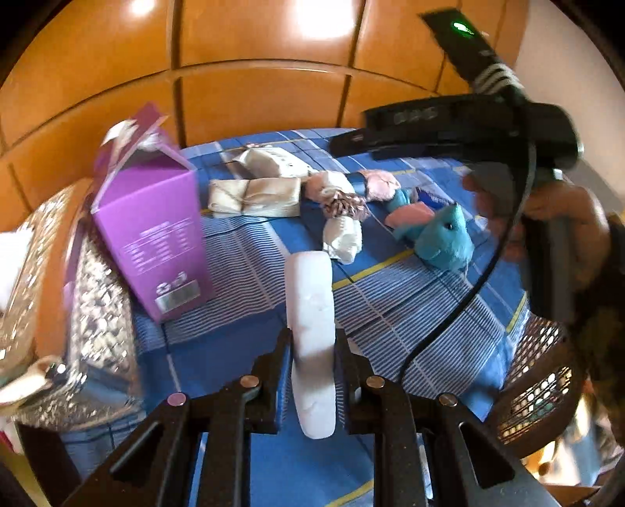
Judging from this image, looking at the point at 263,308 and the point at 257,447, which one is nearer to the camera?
the point at 257,447

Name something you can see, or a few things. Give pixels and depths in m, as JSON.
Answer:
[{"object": "folded cream cloth", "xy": [254, 197], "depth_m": 0.246}, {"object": "blue plaid bedspread", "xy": [242, 343], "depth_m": 0.170}, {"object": "crinkled white packet", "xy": [274, 160], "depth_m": 0.282}, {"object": "fuzzy teal plush toy", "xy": [445, 238], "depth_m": 0.216}, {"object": "stiff purple carton", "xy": [152, 234], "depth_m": 0.108}]

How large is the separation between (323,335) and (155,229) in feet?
0.34

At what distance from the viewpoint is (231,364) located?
15.8 centimetres

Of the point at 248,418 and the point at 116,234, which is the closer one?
the point at 248,418

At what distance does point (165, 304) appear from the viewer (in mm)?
150

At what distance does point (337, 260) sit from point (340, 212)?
52 millimetres

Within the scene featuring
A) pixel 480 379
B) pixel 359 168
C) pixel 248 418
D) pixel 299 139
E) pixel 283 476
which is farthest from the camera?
pixel 299 139

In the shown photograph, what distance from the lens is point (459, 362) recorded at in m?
0.18

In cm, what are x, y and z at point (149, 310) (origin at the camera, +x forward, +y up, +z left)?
(14.3, -2.8, 11.6)

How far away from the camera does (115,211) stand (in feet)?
0.28

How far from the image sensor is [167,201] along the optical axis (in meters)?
0.10

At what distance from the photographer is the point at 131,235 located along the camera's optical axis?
99 mm

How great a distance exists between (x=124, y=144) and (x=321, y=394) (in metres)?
0.17

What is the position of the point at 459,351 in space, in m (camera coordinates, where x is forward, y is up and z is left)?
(0.190, -0.077, -0.144)

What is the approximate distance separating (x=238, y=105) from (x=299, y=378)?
0.48m

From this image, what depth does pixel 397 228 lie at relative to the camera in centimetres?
27.5

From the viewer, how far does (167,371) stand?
0.14 m
